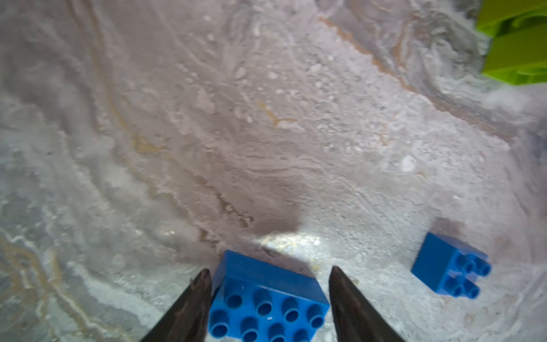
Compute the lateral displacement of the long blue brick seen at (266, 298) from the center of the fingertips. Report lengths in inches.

0.1 inches to the left.

